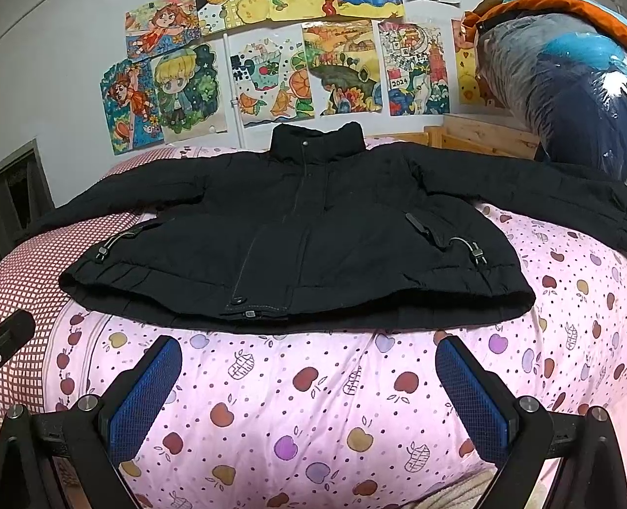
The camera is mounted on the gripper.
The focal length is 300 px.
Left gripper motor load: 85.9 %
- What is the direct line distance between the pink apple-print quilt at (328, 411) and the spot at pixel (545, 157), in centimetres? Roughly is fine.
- 56 cm.
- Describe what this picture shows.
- A black jacket lies spread out on a bed with a pink fruit-patterned cover, with colourful pictures on the wall behind it and two black grippers with blue pads in the foreground.
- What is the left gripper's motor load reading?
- 85.9 %
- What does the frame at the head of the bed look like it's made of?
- It seems to be made of light-coloured wood.
